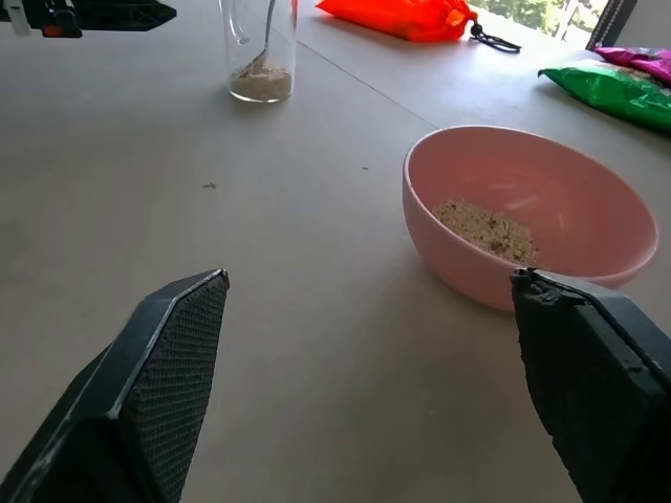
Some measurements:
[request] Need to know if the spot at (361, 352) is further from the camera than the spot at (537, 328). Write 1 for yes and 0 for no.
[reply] 1
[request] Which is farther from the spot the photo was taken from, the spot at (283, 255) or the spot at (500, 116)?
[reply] spot at (500, 116)
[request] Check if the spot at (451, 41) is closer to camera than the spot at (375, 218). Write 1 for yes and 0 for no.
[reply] 0
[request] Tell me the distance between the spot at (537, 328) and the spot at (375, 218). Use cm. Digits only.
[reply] 19.0
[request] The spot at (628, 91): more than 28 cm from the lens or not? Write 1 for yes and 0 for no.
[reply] 1
